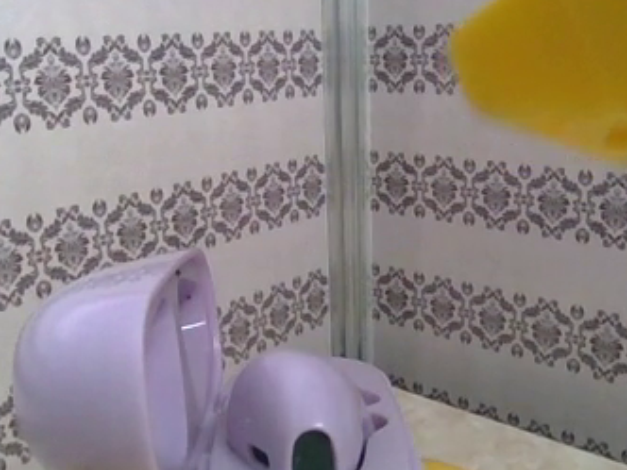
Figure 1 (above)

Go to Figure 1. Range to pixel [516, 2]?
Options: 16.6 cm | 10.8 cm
10.8 cm
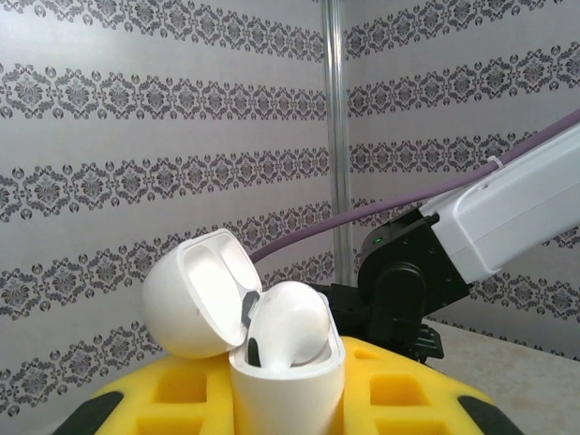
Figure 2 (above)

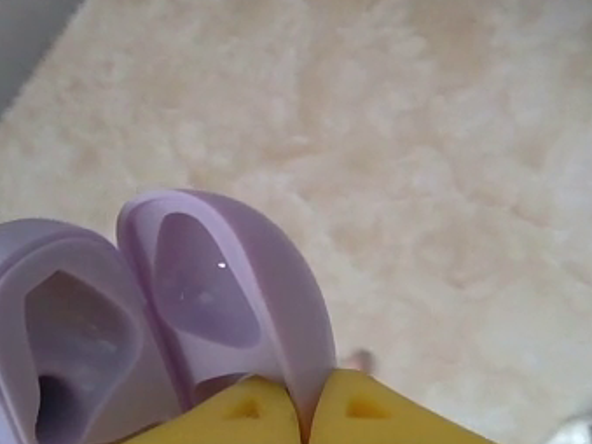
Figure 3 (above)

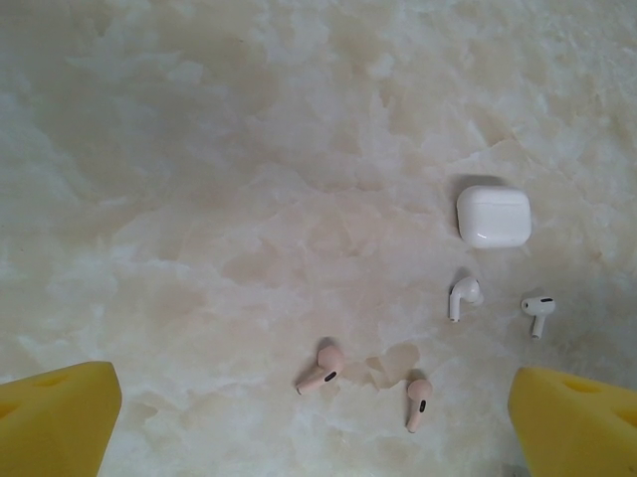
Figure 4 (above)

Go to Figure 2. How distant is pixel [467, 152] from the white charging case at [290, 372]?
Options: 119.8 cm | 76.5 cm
76.5 cm
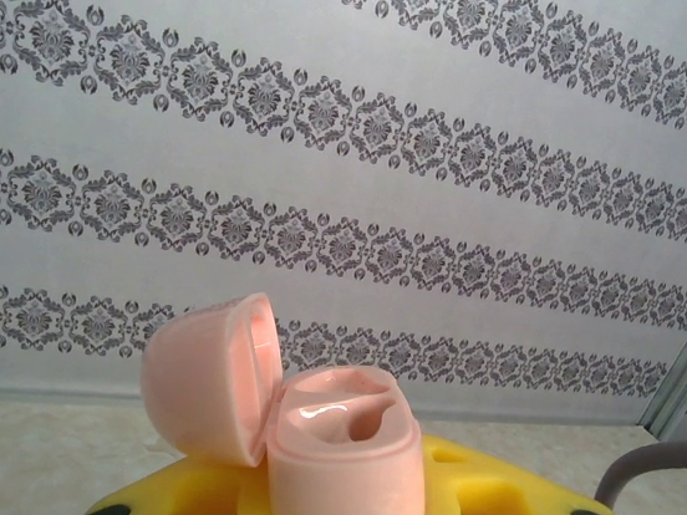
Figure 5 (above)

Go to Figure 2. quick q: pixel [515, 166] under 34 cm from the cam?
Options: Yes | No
Yes
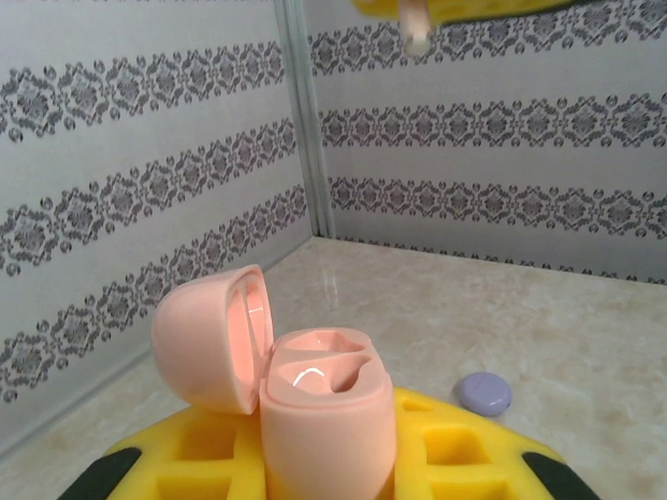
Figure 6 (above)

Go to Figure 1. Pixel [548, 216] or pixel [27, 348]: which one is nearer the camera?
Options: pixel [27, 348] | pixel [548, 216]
pixel [27, 348]
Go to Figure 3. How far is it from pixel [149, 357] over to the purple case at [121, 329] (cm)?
0.6 cm
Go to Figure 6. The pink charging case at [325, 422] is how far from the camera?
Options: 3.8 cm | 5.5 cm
5.5 cm
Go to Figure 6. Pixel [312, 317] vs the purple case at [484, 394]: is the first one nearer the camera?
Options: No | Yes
No
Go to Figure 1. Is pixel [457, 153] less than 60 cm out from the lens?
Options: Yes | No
No
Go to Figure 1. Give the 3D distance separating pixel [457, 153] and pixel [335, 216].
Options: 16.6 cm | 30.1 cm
16.6 cm
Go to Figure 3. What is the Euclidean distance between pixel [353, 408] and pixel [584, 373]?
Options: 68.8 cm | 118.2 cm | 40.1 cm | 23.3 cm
23.3 cm
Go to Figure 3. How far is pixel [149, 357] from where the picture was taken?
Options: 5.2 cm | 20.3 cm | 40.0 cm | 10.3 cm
10.3 cm
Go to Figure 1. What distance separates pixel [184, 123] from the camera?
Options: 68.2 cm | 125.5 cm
68.2 cm
